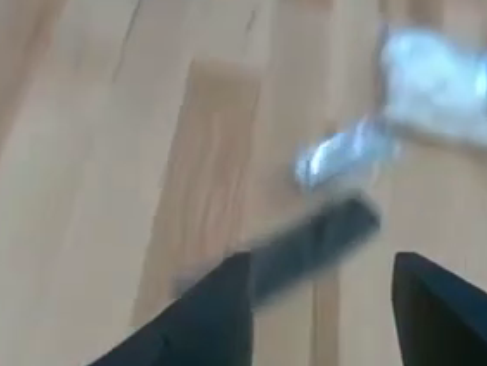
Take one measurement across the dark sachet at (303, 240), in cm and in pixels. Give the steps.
True size ≈ 3.0 cm
Edge pixels: (294, 223), (321, 270)
Size in the image = √((321 - 294)² + (270 - 223)²) = 54 px
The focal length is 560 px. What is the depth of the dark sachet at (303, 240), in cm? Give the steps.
Depth = focal length · true size / size in the image = 560 · 3.0 / 54 = 31.1 cm
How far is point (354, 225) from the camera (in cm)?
33.1
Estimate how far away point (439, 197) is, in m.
0.354
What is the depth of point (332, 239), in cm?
32.3
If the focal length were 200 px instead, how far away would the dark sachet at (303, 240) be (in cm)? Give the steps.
Depth = focal length · true size / size in the image = 200 · 3.0 / 54 = 11.1 cm
